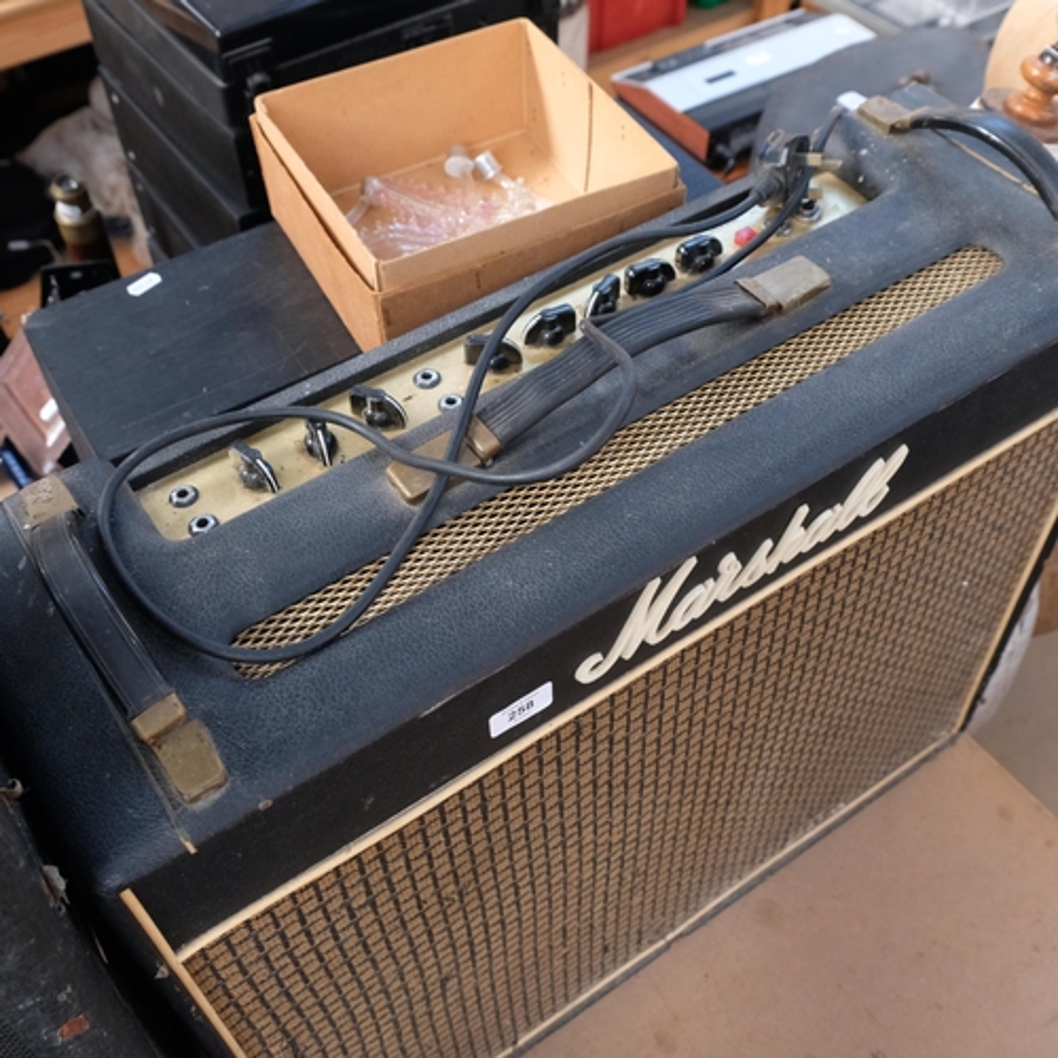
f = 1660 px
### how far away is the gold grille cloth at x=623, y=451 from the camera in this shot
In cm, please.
103.4 centimeters

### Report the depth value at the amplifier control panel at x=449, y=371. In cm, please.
111.5 centimeters

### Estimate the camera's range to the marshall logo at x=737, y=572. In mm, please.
1031 millimeters

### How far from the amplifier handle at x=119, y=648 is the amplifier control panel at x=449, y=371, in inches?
12.5 inches

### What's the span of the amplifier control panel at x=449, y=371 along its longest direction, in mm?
506 millimeters

